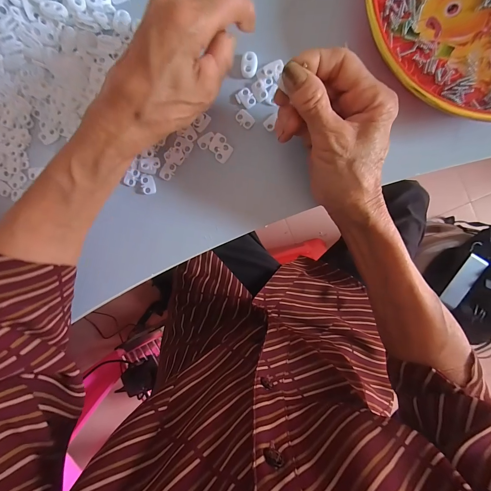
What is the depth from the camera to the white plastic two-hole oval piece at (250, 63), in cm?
24.2
